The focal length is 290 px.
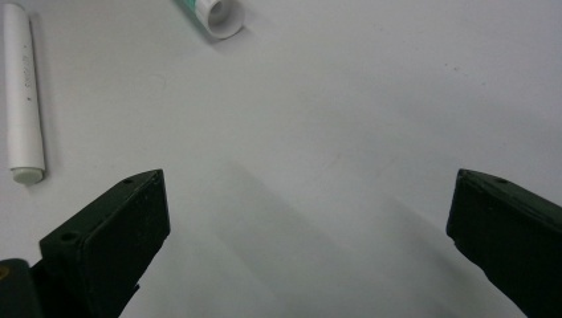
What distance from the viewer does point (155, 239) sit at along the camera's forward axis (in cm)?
8.0

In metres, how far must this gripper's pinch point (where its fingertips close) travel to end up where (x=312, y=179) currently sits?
0.015

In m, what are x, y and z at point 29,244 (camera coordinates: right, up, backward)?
(-0.108, -0.037, -0.123)

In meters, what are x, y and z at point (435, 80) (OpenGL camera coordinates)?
(0.079, 0.040, -0.146)

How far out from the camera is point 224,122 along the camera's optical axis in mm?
145

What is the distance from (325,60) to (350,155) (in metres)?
0.061

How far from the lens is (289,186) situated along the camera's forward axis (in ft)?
0.412

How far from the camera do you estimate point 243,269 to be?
0.111 metres

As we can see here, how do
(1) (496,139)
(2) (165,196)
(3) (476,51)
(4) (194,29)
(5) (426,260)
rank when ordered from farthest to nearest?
1. (4) (194,29)
2. (3) (476,51)
3. (1) (496,139)
4. (5) (426,260)
5. (2) (165,196)

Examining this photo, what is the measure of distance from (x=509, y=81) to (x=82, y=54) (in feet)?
0.795

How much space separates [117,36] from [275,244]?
169mm

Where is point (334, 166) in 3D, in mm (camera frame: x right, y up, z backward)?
(24, -3, -128)

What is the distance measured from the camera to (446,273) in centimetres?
10.4

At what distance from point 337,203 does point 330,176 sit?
0.49 inches

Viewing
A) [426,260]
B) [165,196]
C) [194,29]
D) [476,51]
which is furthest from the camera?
[194,29]

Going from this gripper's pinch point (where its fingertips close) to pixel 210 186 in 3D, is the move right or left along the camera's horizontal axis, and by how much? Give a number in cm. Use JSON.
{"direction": "left", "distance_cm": 4.0}

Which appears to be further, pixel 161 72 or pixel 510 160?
pixel 161 72

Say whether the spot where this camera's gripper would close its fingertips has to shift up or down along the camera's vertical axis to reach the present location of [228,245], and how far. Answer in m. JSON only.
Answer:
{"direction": "down", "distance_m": 0.028}

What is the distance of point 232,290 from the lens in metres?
0.107

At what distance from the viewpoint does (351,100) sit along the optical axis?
5.71 inches

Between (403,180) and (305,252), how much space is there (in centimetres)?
5.2

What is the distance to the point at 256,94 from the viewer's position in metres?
0.152

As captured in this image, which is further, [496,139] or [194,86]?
[194,86]

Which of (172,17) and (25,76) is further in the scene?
(172,17)

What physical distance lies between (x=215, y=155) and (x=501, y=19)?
6.96 inches

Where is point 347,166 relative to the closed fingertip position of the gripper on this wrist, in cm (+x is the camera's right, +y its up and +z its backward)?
(2.1, 0.3, -1.5)

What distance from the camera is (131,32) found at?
0.186m
